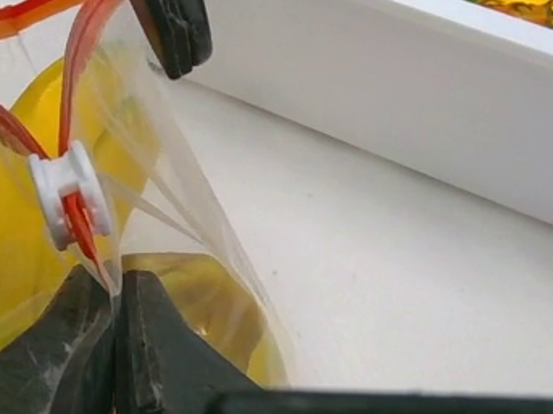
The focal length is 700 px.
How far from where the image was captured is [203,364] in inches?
3.67

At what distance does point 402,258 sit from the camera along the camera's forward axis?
46.4 centimetres

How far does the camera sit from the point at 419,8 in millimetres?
383

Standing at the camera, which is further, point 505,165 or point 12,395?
point 505,165

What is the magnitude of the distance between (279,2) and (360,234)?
0.155 meters

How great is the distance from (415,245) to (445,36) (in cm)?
13.7

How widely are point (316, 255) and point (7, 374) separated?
371mm

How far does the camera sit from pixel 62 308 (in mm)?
113

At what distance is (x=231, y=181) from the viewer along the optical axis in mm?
472

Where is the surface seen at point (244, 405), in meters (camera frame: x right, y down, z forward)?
(-0.002, 0.011, 0.040)

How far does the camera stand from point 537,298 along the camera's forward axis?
46.6 centimetres

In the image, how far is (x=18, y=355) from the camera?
91 millimetres

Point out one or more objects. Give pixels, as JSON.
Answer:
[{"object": "white slider", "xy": [71, 182]}]

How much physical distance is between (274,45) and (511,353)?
0.231 metres

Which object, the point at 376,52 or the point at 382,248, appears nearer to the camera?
the point at 376,52

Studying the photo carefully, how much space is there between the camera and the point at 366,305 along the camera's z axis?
0.435 metres

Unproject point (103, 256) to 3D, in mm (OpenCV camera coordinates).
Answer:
(-32, 9, 127)

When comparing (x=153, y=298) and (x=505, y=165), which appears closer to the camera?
(x=153, y=298)
